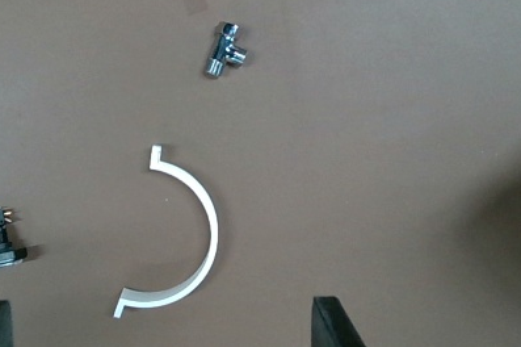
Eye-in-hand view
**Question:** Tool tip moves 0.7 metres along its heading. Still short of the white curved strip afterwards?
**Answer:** no

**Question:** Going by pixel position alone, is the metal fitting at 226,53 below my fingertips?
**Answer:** no

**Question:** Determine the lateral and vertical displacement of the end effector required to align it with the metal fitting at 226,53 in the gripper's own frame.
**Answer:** right: 0.041 metres, up: 0.097 metres

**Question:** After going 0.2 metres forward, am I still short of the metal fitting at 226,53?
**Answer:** yes

